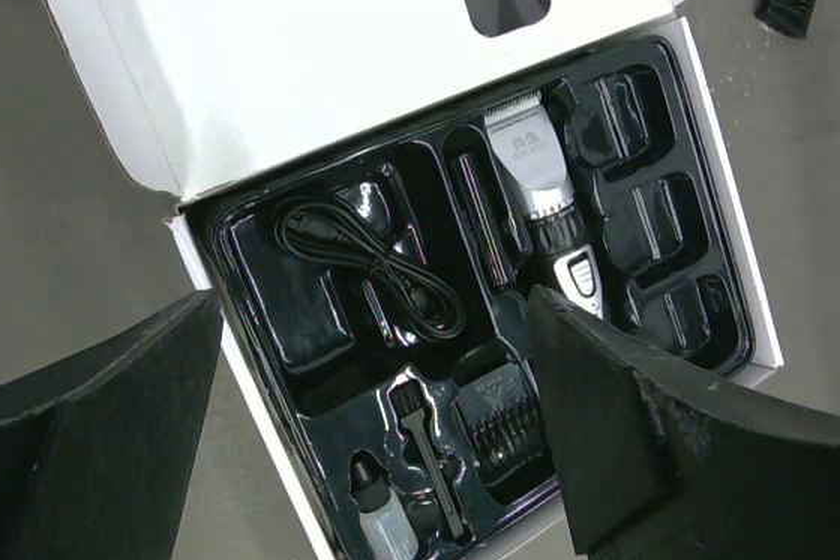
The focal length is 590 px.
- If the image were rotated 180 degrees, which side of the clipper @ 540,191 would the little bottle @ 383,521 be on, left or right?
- Right.
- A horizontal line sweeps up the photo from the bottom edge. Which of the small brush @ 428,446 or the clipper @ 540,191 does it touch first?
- The small brush.
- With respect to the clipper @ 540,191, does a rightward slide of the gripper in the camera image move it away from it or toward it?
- Toward it.
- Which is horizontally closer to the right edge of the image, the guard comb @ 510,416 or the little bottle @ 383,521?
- The guard comb.
